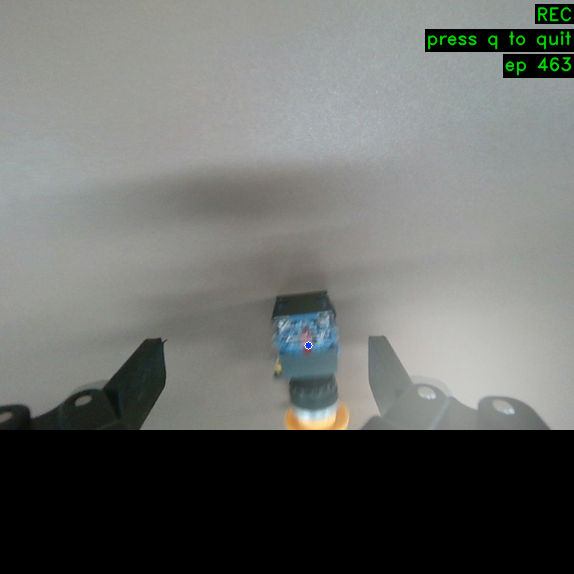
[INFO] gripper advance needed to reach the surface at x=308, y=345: 2.0 cm
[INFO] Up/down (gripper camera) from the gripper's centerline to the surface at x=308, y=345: down
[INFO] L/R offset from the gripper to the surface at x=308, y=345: right by 2.1 cm
